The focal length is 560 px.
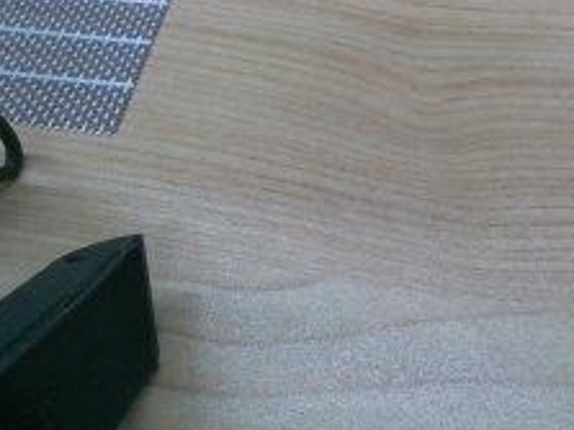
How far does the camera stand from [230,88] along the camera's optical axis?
125 mm

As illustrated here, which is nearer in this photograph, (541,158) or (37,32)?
(541,158)

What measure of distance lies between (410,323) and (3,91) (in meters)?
0.10

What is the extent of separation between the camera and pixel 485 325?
0.09 metres

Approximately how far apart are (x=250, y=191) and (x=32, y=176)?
0.04m

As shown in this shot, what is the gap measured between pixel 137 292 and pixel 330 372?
0.113 ft

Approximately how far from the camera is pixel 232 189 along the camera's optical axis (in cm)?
11.4

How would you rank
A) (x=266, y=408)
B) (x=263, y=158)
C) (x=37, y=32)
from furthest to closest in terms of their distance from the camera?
(x=37, y=32)
(x=263, y=158)
(x=266, y=408)

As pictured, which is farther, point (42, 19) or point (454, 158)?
point (42, 19)

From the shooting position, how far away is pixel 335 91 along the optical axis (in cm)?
12.1

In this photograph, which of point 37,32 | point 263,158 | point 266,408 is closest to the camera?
point 266,408

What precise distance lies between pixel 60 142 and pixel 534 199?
98mm

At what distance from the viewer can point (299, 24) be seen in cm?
13.1

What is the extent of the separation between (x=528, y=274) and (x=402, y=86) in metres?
0.05

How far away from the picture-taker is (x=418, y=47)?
0.12 m

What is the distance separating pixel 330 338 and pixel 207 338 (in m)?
0.02

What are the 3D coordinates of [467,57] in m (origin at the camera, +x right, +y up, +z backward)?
(0.041, 0.035, -0.121)

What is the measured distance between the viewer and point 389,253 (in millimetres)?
103

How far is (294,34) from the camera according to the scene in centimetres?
13.0

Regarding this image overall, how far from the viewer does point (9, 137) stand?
11.7cm

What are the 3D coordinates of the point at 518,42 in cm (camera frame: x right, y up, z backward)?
(5.3, 4.0, -12.1)

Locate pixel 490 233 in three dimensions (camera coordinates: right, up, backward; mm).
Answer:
(39, -3, -102)

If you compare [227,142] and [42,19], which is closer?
[227,142]
